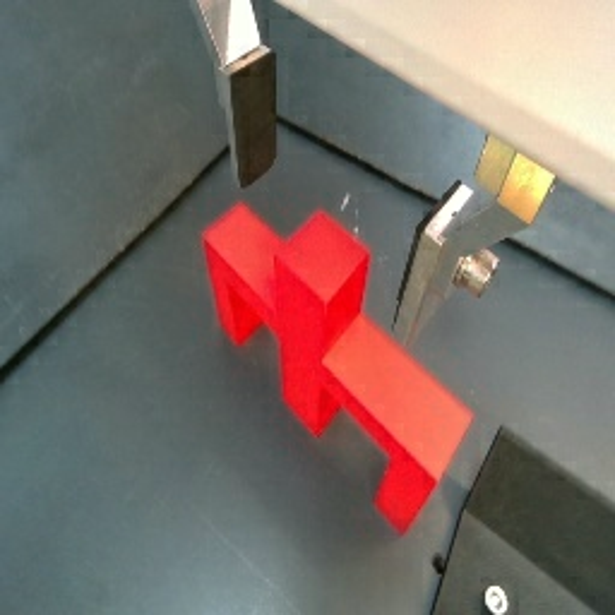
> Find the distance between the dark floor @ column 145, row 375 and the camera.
approx. 25.0 centimeters
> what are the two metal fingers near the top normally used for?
gripping and picking up objects
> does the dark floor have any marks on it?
yes, there are a few small pale scuffs and faint scratches on it.
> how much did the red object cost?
can't tell from the photo
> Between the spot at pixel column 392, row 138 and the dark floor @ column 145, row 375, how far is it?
approx. 24.6 centimeters
